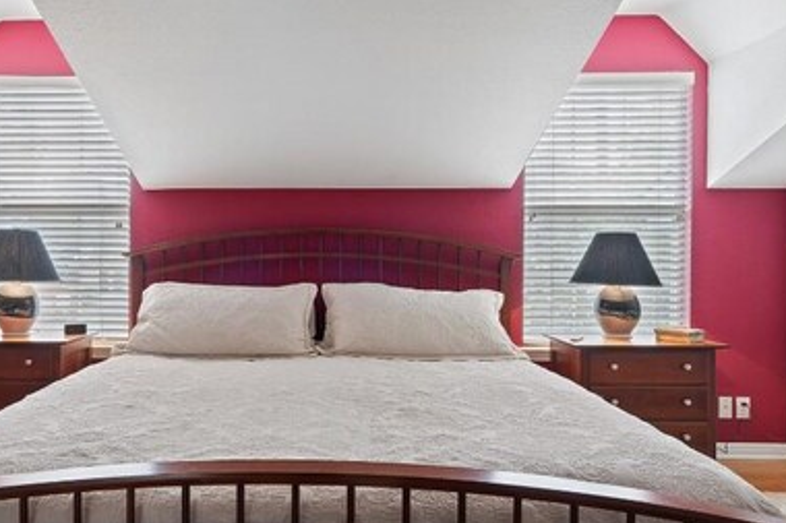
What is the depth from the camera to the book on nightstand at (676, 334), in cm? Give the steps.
Edge pixels: (654, 334), (705, 335)
Physical size parallel to the image plane: about 26.0 cm
Size in pixels = sqrt((705 - 654)^2 + (335 - 334)^2) = 51 px
Focal length: about 610 px
Depth = focal length * physical size / size in pixels = 610 * 26.0 / 51 = 311.0 cm
